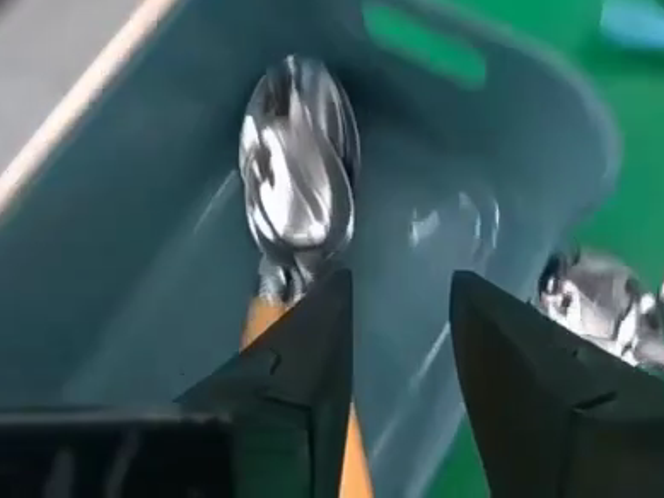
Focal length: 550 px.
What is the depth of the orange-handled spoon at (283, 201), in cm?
21.4
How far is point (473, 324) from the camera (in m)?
0.089
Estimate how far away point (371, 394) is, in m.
0.207
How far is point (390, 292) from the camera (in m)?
0.219
